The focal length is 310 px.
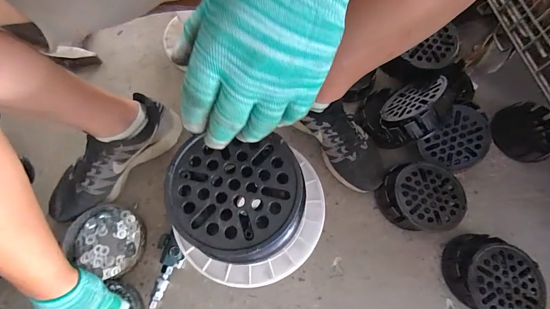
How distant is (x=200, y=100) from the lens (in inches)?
8.14

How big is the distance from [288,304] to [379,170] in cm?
30.2

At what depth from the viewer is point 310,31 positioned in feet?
0.624

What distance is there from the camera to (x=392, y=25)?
37.9 cm

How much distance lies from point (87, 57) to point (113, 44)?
65 mm

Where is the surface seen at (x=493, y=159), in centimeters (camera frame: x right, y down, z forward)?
(48.2, 1.1, 66.7)

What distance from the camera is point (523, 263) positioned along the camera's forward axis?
523 millimetres

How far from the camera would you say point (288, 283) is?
1.849 ft

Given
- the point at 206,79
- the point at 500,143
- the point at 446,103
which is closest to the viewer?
the point at 206,79

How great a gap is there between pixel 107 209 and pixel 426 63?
2.242 feet

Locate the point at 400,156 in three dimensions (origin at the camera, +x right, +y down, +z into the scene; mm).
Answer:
(275, 5, 669)

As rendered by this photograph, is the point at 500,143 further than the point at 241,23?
Yes

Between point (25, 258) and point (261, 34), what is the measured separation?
1.151 ft

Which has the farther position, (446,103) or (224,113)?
(446,103)

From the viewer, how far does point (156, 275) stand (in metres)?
0.559

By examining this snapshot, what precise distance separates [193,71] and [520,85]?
0.740 meters

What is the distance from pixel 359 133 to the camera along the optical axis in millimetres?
620

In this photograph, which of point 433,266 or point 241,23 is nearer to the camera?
point 241,23

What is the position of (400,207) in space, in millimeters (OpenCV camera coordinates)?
(234, 99, 569)

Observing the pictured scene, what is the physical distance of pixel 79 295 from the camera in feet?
1.358

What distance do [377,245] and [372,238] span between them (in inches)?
0.68

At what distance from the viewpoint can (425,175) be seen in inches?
23.24

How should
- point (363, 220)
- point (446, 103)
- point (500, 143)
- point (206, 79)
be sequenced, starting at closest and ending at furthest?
point (206, 79), point (446, 103), point (363, 220), point (500, 143)
